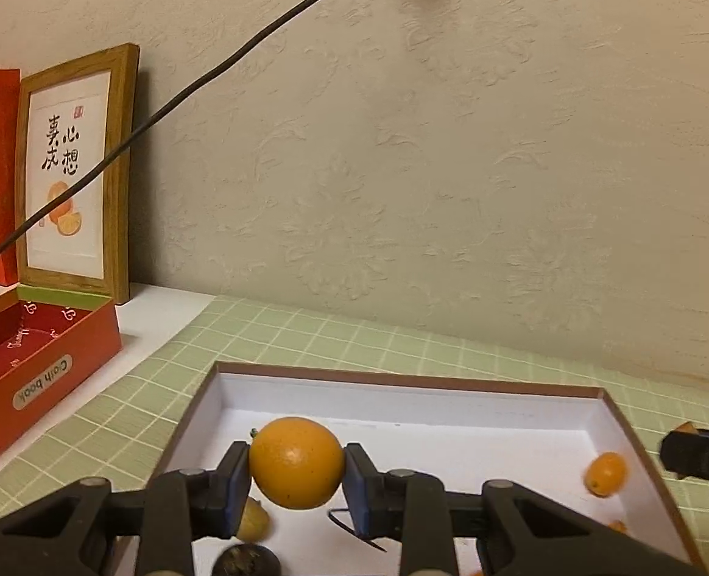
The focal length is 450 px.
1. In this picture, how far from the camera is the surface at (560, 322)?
48.5 centimetres
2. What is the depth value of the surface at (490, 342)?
51.7 centimetres
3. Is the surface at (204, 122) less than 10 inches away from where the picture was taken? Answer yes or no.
no
